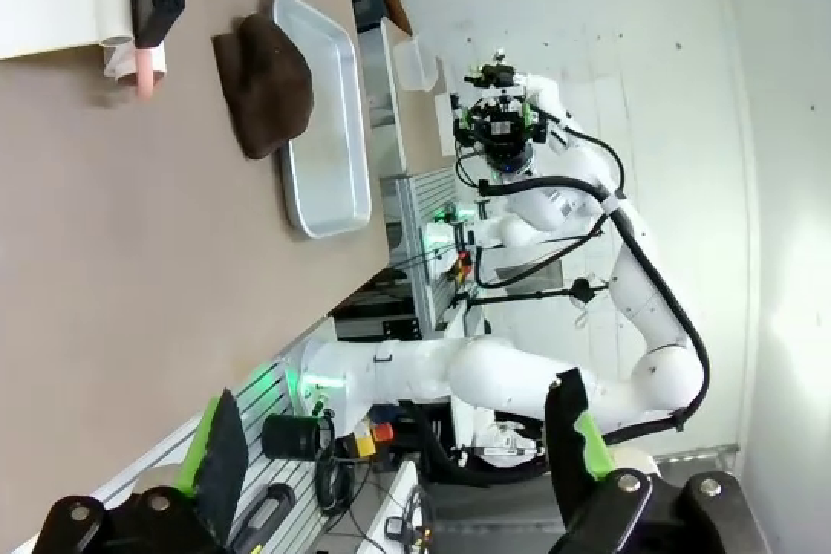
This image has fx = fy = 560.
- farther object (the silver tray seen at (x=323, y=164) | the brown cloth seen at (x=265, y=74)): The silver tray.
